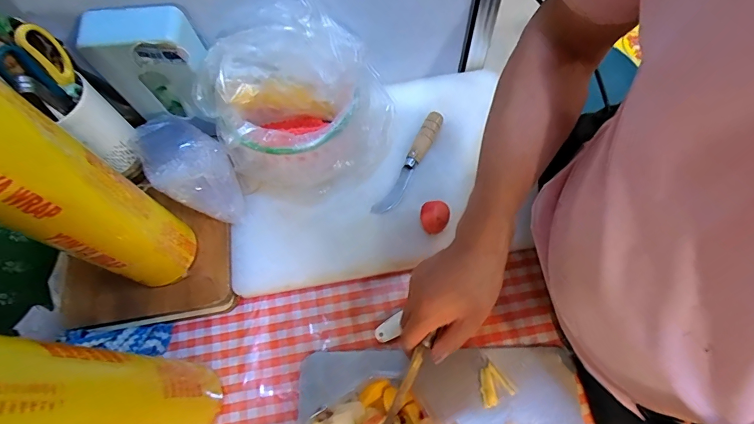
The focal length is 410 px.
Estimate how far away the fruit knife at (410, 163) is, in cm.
59.4
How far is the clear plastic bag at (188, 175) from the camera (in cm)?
55.9
